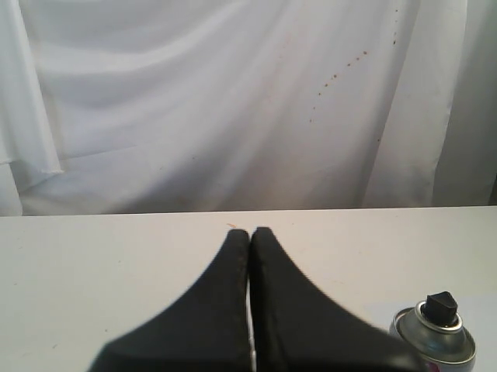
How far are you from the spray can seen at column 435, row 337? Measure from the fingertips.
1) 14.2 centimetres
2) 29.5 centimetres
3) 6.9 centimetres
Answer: 2
